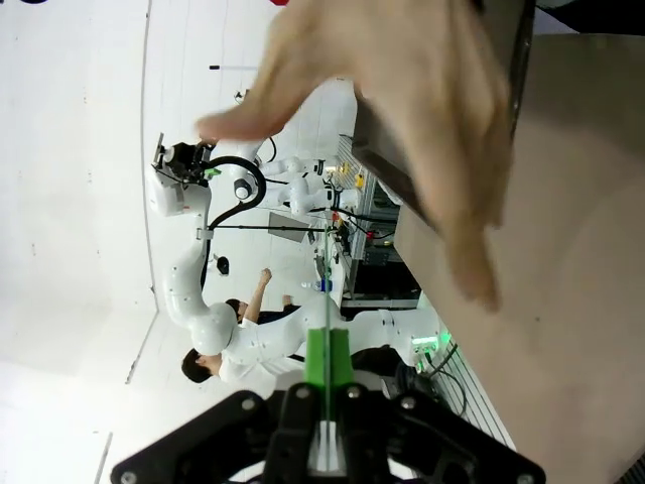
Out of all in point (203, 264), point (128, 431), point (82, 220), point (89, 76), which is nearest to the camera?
point (203, 264)

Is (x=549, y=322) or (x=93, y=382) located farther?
(x=93, y=382)

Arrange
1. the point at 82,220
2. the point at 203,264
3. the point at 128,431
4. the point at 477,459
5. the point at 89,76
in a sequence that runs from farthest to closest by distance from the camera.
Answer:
1. the point at 82,220
2. the point at 89,76
3. the point at 128,431
4. the point at 203,264
5. the point at 477,459

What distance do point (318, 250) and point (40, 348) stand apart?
299.0 cm

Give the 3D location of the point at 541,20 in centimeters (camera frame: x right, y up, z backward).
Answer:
(109.9, 115.4, -130.0)

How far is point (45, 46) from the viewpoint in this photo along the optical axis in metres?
2.301

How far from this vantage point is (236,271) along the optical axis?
3.583 m

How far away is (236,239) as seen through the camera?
344.0 cm

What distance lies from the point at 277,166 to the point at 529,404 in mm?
2469

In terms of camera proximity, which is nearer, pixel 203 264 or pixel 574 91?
pixel 574 91

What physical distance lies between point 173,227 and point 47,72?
2090 millimetres

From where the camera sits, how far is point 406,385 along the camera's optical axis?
1.198 meters

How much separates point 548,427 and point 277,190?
189.9 centimetres

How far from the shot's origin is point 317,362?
12.6 cm

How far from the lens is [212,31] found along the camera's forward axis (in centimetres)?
259.2

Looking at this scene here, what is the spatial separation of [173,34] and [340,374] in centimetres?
333.6

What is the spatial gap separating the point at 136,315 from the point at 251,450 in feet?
13.368

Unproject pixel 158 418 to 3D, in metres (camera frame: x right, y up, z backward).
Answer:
(-1.333, -1.367, -2.525)

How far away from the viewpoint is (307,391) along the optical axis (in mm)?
107

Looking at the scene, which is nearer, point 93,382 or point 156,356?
point 93,382

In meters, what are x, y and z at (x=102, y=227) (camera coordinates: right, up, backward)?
(-2.214, 0.241, -3.176)

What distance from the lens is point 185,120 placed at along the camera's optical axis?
289.6cm

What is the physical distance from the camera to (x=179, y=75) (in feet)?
8.888
